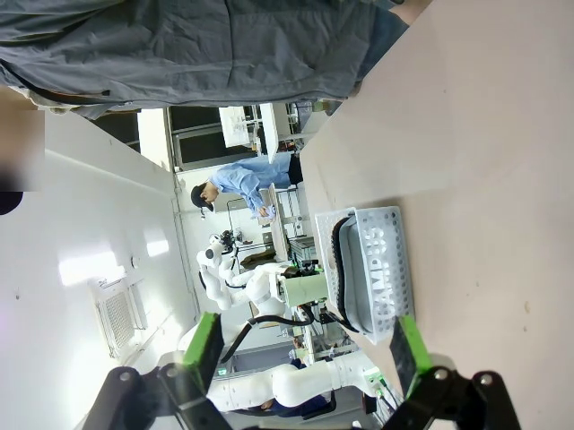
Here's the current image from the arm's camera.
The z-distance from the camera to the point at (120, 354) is 2.41 meters.
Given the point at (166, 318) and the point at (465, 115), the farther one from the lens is the point at (166, 318).
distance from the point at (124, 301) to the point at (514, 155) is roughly 3.16 meters
